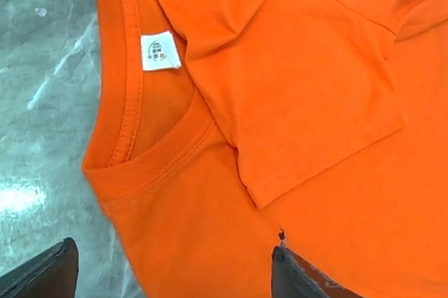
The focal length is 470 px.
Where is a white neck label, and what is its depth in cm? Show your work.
Pixel: (158, 52)
Opposite edges: (158, 33), (162, 70)
Size in pixels = √((162 - 158)² + (70 - 33)²) = 37 px
Physical size ≈ 2.7 cm
Distance = focal length · physical size / size in pixels = 470 · 2.7 / 37 = 34.3 cm
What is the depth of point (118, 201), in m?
0.304
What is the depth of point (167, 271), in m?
0.312
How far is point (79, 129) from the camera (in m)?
0.308
